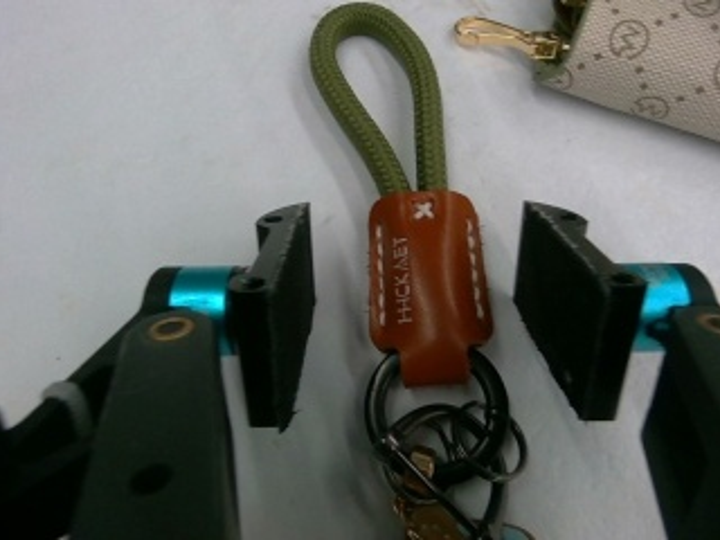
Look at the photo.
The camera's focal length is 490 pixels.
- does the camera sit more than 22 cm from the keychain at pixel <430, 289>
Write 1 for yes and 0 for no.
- 0
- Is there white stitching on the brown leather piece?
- Yes, there is.
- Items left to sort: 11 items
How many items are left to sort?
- There are 11 items left to sort.
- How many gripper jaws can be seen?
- Two.
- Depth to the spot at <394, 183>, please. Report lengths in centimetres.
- Roughly 11.0 cm
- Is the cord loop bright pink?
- No, it's green.
